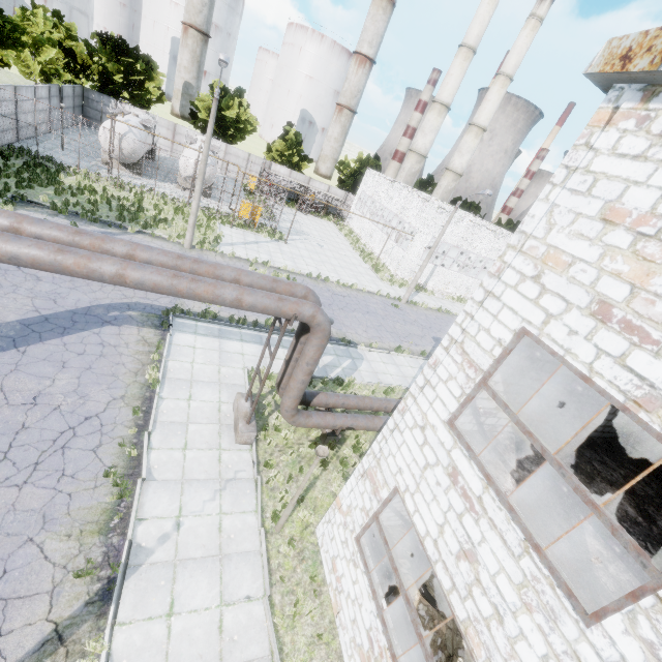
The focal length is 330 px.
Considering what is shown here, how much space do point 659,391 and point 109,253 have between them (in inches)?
378

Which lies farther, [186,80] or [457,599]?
[186,80]

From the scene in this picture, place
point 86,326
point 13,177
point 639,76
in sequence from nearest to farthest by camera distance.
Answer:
point 639,76
point 86,326
point 13,177

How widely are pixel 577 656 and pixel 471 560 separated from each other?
57.7 inches

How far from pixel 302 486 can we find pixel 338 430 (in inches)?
150

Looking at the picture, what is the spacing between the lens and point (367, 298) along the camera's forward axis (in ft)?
86.7

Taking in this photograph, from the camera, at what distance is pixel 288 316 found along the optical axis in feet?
27.7

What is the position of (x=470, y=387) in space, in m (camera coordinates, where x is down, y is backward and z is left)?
(0.94, -5.52, -2.32)

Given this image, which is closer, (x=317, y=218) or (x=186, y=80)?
(x=317, y=218)

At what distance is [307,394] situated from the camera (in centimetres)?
1206

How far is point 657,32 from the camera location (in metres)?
3.72

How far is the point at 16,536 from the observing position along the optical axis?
22.5 feet

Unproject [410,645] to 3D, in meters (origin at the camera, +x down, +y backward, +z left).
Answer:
(7.03, -7.39, -1.77)

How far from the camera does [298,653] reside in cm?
705

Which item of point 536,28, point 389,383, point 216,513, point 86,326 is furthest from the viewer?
point 536,28

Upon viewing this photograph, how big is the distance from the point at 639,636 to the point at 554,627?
89cm

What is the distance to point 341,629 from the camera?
7512mm

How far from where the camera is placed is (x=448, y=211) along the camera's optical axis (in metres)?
31.1

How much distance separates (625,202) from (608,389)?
2253 millimetres

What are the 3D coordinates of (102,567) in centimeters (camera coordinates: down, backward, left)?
(498, -698, 481)

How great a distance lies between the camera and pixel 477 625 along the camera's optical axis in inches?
186

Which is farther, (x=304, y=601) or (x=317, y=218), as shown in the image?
(x=317, y=218)

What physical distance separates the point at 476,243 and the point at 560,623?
34.9 m
